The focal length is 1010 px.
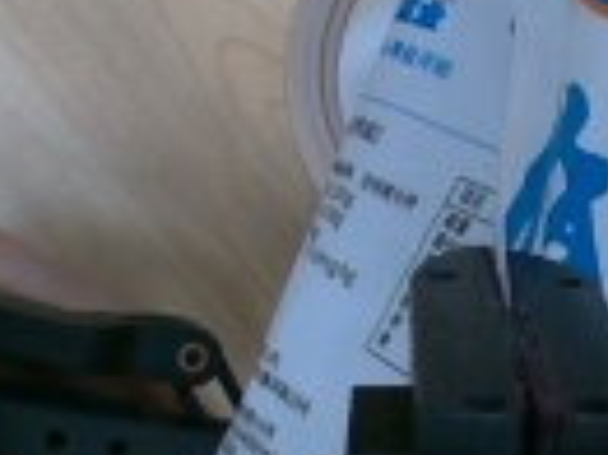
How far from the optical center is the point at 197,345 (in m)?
0.175

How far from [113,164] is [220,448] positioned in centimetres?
13.2

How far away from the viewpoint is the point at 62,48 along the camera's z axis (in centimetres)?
28.5

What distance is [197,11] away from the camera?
0.283 meters

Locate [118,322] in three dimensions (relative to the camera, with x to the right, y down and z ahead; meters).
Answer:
(-0.030, 0.016, 0.170)

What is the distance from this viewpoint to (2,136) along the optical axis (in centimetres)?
28.5

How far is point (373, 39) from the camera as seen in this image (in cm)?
18.9

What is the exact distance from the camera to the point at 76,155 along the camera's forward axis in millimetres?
283

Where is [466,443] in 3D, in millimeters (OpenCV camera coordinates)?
(13, 18, 80)

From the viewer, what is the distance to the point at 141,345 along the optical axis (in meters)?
0.170

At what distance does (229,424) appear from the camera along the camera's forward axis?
17.3 centimetres

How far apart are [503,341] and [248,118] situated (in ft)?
0.640

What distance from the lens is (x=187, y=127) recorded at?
281 mm

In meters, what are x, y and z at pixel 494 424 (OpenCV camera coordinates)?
(0.015, 0.016, 0.080)
